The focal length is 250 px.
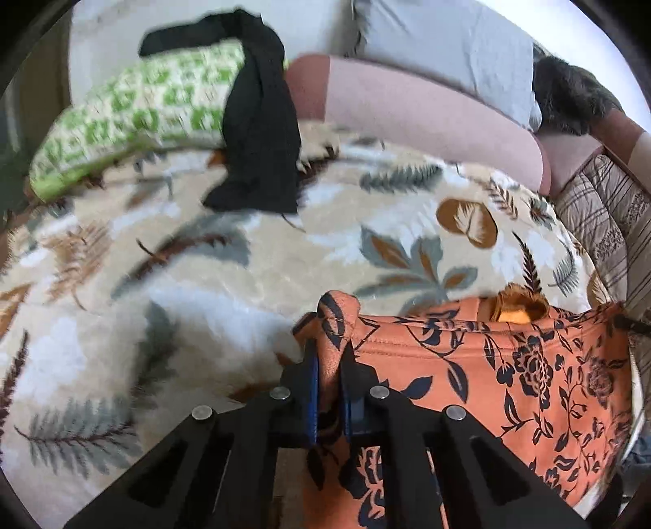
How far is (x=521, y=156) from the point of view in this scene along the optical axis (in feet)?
1.47

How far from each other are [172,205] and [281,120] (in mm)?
197

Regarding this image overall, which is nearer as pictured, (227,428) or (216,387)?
(227,428)

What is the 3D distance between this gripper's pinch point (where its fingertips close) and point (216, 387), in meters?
0.07

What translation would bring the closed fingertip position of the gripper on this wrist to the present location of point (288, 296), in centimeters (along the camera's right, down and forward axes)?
(-3.0, -2.1, 8.0)

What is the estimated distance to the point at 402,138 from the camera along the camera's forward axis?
429mm

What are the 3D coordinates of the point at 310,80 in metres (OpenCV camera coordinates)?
(-0.029, -0.402, 0.385)

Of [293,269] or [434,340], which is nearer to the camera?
[434,340]

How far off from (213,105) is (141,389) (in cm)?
34.3

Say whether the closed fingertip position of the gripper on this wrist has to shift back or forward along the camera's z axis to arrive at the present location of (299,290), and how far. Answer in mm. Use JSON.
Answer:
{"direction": "forward", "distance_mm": 86}

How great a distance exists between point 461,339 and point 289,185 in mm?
258

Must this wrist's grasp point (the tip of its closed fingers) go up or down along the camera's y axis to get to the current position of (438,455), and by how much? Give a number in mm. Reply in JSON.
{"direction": "down", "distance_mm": 21}

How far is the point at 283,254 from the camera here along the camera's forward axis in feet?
0.79

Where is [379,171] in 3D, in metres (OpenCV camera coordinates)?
(0.091, -0.180, 0.381)

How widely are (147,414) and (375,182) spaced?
396mm

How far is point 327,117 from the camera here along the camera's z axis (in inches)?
16.07

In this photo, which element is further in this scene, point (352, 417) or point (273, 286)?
point (273, 286)

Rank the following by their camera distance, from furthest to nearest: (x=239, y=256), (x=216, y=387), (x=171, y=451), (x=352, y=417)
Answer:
1. (x=239, y=256)
2. (x=216, y=387)
3. (x=352, y=417)
4. (x=171, y=451)

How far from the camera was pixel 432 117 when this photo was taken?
0.41m

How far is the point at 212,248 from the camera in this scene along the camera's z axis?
0.647ft

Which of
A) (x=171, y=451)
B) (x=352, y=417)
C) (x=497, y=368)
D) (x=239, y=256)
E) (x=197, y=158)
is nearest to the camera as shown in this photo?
(x=171, y=451)

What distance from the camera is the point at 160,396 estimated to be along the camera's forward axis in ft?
0.37

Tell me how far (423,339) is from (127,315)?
8.31 inches

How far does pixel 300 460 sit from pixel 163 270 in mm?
167

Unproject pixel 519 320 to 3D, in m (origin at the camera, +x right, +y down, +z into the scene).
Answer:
(0.219, 0.045, 0.215)

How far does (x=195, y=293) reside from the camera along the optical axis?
15.8 centimetres

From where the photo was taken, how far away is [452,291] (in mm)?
247
